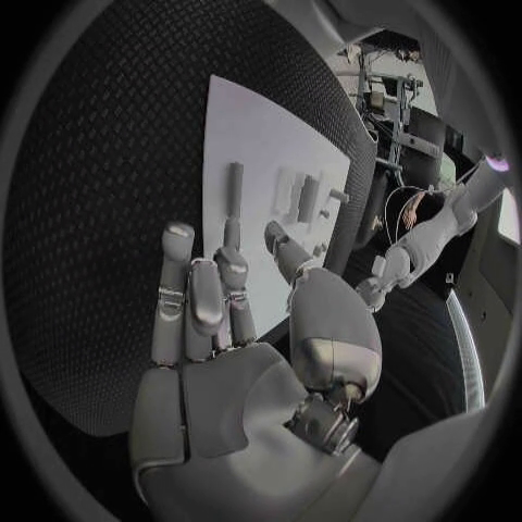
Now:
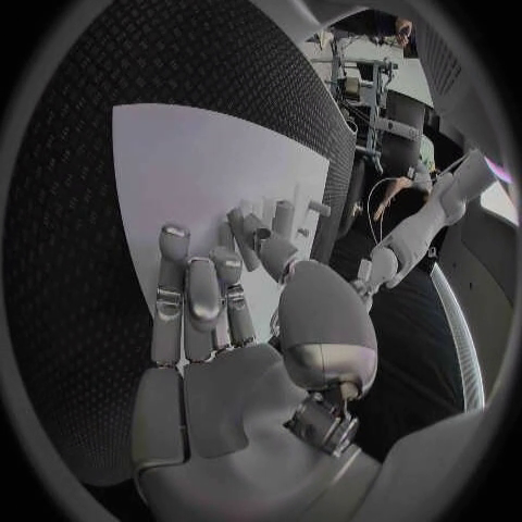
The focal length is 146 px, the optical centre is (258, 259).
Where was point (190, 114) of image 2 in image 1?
[252, 95]
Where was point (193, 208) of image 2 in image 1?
[246, 157]
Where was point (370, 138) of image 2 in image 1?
[392, 152]
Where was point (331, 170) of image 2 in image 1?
[351, 170]
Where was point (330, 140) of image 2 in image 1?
[351, 142]
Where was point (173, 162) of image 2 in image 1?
[238, 121]
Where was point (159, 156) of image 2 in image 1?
[230, 114]
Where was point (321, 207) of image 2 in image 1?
[342, 195]
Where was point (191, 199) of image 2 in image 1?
[246, 150]
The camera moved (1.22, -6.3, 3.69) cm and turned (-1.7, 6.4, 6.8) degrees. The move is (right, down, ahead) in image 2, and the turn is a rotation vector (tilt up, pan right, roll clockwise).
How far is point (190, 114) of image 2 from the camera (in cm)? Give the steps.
Match in image 1: (252, 95)
Lens distortion: too large to triangulate
Depth: about 8.3 cm
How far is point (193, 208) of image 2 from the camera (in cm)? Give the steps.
Match in image 1: (246, 157)
Lens distortion: too large to triangulate
Depth: about 11.3 cm
